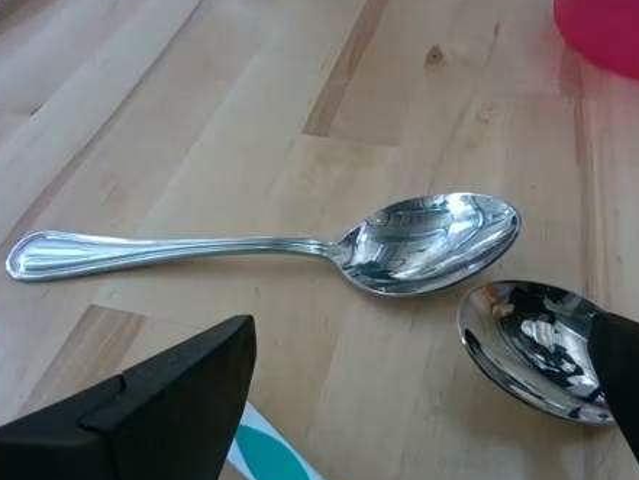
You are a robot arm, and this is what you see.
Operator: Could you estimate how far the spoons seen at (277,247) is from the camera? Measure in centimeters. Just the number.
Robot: 17.1
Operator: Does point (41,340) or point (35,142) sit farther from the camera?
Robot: point (35,142)
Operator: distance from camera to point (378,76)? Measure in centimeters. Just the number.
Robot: 23.0
